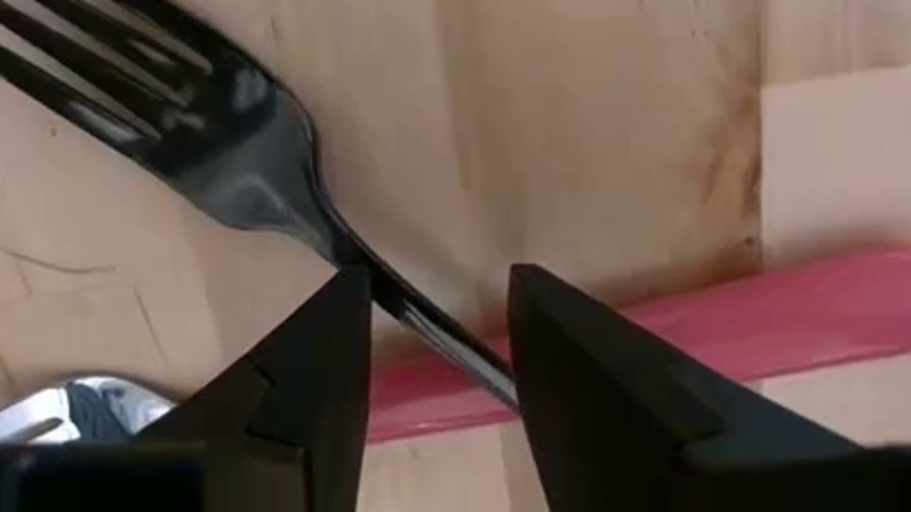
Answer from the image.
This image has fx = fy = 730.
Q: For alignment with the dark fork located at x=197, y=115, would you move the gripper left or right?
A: left
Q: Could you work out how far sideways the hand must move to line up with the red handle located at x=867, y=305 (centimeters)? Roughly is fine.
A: right: 6 centimeters
